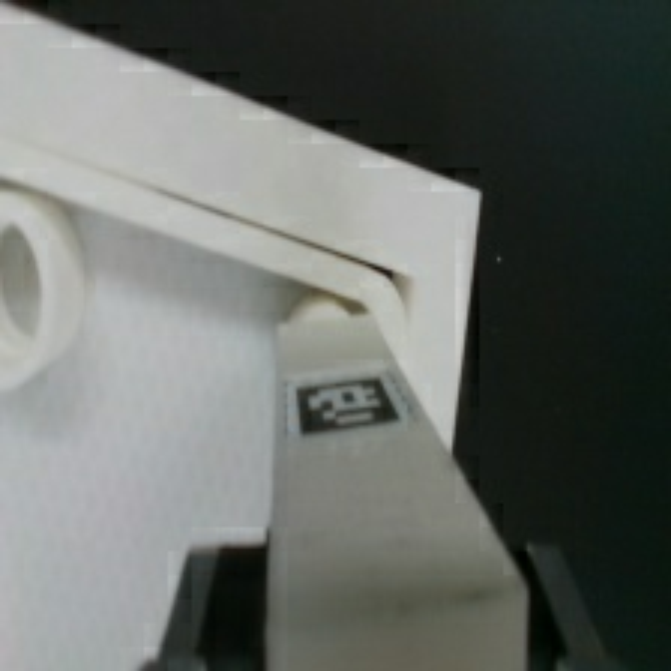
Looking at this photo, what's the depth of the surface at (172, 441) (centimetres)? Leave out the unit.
17.9
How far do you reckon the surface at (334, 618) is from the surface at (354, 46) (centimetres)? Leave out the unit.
14.2
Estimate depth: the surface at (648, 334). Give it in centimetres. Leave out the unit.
20.6
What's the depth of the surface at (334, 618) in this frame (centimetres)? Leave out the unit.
6.3
